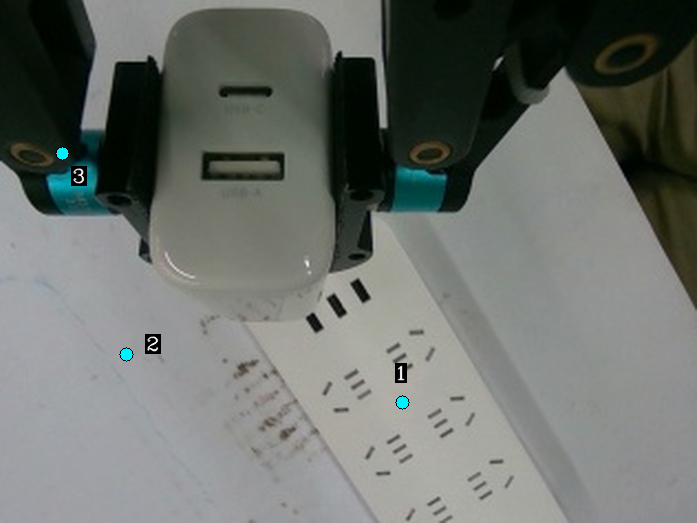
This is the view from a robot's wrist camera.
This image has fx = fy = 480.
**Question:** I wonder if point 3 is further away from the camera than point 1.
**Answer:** no

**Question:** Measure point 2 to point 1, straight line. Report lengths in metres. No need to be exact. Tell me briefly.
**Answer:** A straight line from point 2 to point 1 would be 0.15 metres long.

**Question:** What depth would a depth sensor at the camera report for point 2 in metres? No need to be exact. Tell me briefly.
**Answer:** Relative to the camera, point 2 sits at a depth of 0.26 metres.

